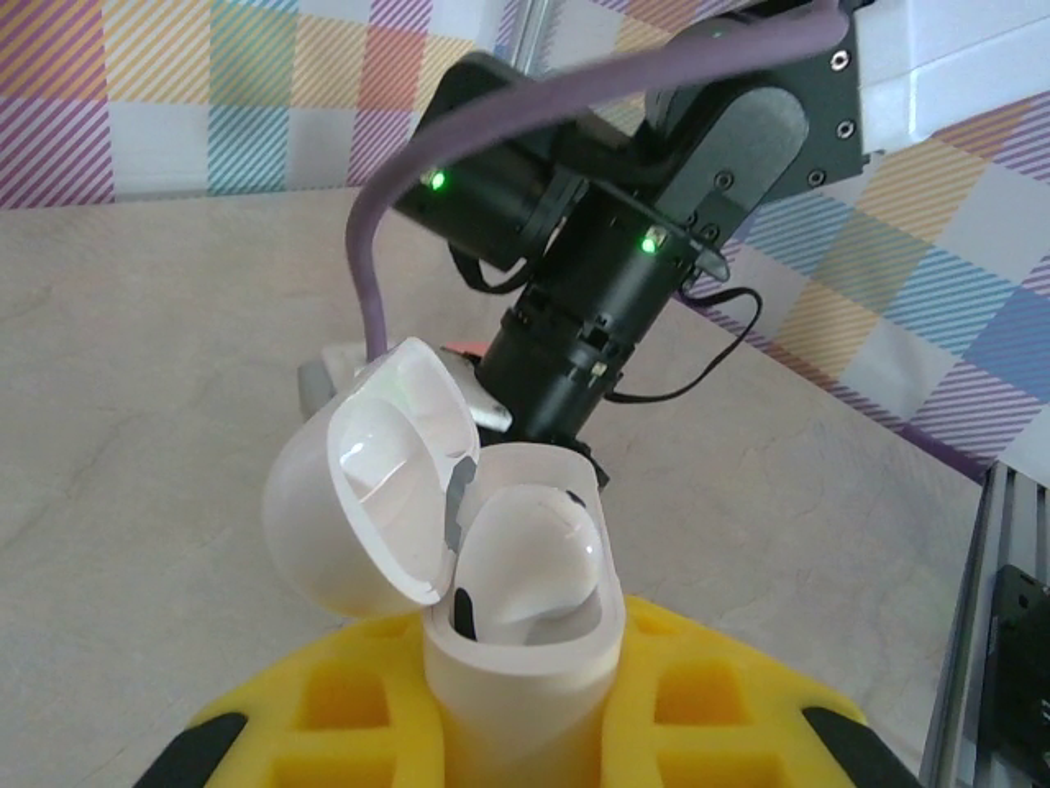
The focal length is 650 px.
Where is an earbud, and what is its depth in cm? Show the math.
Position in the image: (530, 557)
Endpoints: (460, 555), (597, 578)
Span in pixels = sqrt((597 - 460)**2 + (578 - 555)**2) = 139 px
Physical span ~ 1.4 cm
Depth = focal length * physical span / span in pixels = 650 * 1.4 / 139 = 6.5 cm
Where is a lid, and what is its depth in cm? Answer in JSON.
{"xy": [396, 557], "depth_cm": 6.1}
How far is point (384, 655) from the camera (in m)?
0.067
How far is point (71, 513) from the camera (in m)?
0.310
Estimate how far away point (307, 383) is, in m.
0.253
